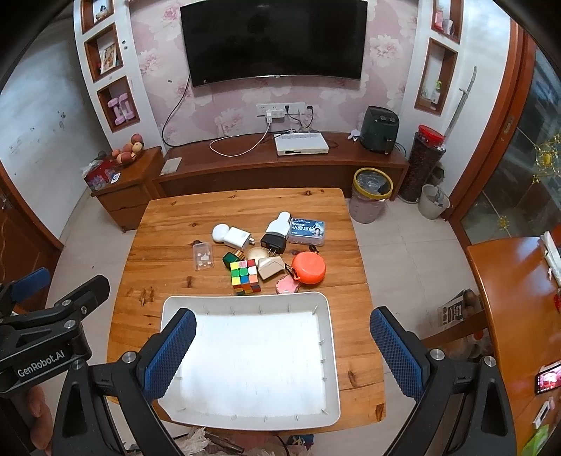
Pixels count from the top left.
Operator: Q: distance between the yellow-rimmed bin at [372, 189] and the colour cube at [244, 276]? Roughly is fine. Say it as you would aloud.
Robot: One hundred ten centimetres.
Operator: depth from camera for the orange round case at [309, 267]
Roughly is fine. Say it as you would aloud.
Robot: Forty-five centimetres.
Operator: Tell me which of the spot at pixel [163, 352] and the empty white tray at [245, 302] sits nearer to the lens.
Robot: The spot at pixel [163, 352].
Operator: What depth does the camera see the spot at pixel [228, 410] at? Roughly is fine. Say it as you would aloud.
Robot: Thirty-two centimetres.
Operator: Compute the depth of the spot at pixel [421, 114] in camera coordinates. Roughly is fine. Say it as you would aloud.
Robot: One hundred fourteen centimetres.
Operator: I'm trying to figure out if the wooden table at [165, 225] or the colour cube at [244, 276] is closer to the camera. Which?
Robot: The colour cube.
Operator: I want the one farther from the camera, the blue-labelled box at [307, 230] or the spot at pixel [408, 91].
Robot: The spot at pixel [408, 91].
